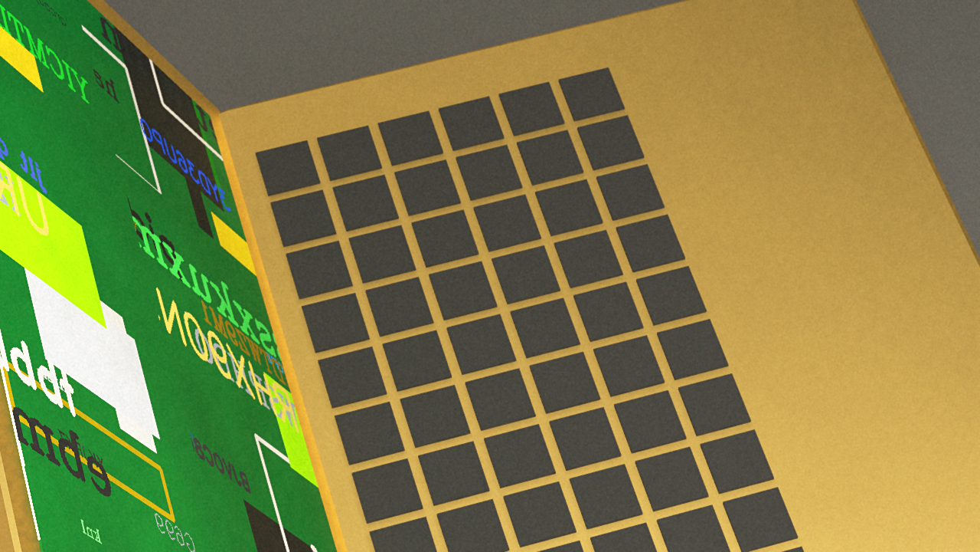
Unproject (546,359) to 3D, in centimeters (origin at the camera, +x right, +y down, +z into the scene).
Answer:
(1.6, 2.4, 73.2)

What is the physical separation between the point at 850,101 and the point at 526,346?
0.132 m

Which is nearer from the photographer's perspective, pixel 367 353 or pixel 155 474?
pixel 155 474

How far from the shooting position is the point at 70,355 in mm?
580

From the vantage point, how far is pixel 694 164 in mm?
769

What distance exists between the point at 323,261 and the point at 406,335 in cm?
3.5

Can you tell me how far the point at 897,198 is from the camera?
76.1cm

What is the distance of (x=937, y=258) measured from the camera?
2.457 ft

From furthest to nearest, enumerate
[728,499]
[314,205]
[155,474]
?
[314,205], [728,499], [155,474]

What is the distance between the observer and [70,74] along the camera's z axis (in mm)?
670

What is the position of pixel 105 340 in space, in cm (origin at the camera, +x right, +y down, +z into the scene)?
(-9.0, 1.5, 60.5)

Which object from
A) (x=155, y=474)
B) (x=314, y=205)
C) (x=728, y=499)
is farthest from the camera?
(x=314, y=205)

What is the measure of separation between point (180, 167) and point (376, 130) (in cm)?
7.9

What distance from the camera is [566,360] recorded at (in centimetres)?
73.0

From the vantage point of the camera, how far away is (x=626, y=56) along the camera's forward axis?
0.791 metres

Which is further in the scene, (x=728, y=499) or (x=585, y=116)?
(x=585, y=116)

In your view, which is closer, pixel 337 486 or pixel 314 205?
pixel 337 486

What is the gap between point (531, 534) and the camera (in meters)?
0.700

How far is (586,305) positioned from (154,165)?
0.132 m

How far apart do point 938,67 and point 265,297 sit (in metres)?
0.226

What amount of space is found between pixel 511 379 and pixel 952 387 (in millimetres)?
124

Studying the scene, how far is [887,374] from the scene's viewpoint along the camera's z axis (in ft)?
2.387

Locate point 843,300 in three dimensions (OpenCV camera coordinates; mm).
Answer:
(102, 7, 741)
